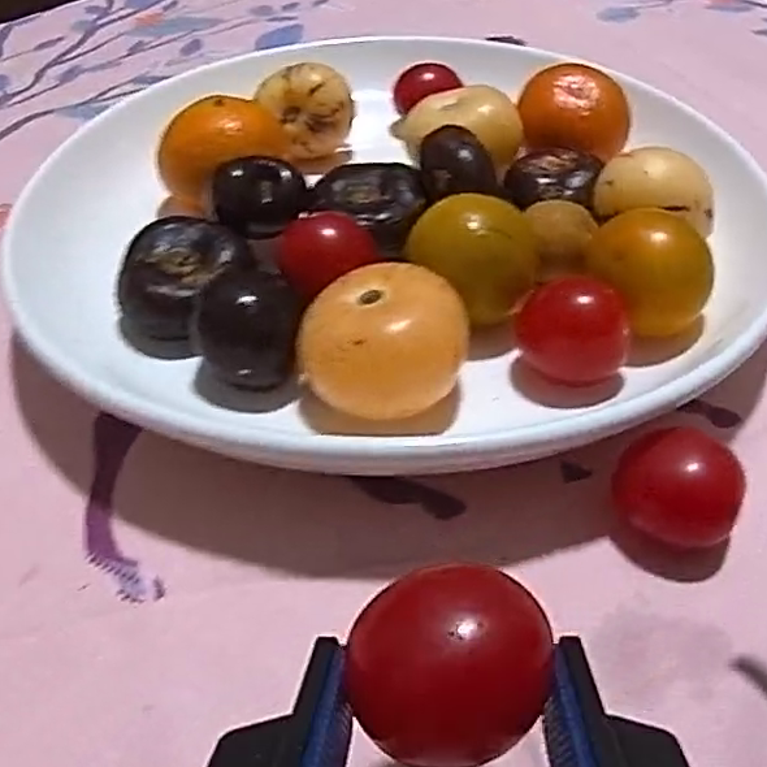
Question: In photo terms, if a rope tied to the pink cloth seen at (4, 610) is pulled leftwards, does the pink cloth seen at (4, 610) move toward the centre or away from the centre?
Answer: away from the centre

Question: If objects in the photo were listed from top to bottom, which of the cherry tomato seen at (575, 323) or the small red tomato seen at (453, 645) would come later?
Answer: the small red tomato

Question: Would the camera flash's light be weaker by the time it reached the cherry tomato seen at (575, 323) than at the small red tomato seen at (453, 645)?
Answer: yes

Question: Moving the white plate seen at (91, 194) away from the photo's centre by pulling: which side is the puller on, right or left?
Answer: left

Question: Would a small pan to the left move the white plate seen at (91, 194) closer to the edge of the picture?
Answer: no

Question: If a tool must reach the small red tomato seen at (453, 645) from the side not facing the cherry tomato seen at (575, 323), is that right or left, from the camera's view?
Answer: left

